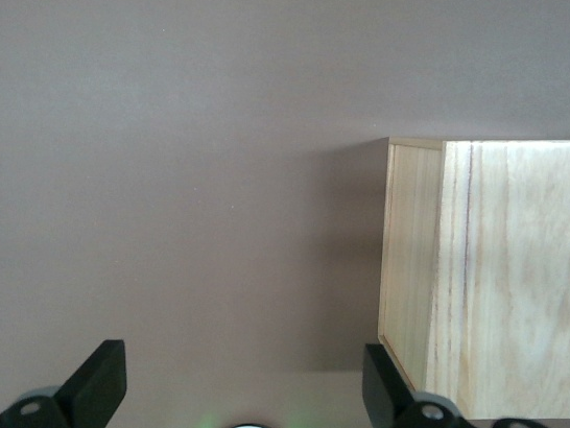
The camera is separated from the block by 18.5 in.
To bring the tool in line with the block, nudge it right.
